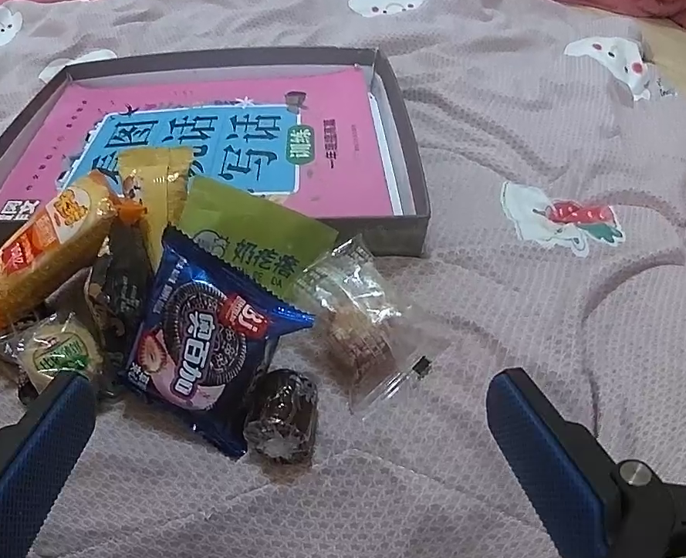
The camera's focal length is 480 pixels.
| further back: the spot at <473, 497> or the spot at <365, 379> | The spot at <365, 379>. |
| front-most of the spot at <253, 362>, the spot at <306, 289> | The spot at <253, 362>. |
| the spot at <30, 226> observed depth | 196 millimetres. |
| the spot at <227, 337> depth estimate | 180 millimetres. |
